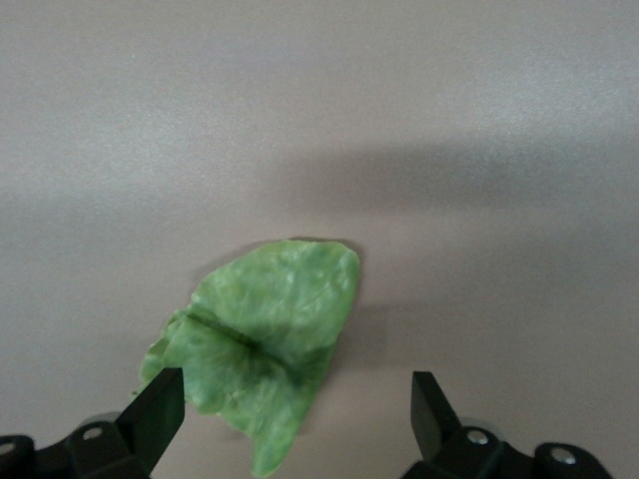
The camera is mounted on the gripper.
Locate the lettuce and estimate the distance from the camera (mm). Don't guess: give "None" if it isn't shown.
column 258, row 334, 188 mm
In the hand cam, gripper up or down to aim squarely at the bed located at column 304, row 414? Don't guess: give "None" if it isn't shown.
None
